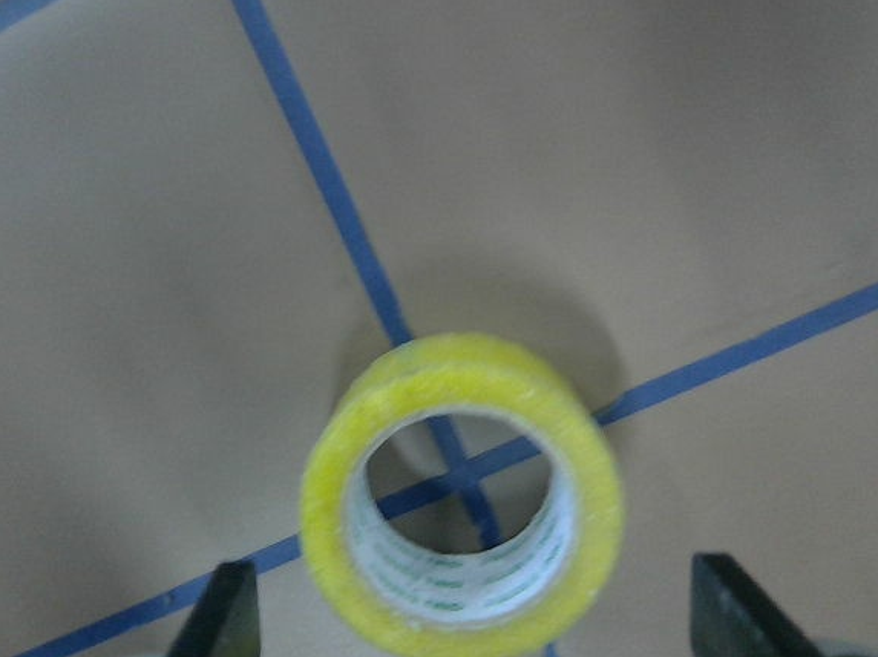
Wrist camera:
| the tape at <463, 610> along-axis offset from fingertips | 8.8 centimetres |
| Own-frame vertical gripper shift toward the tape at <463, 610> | down |
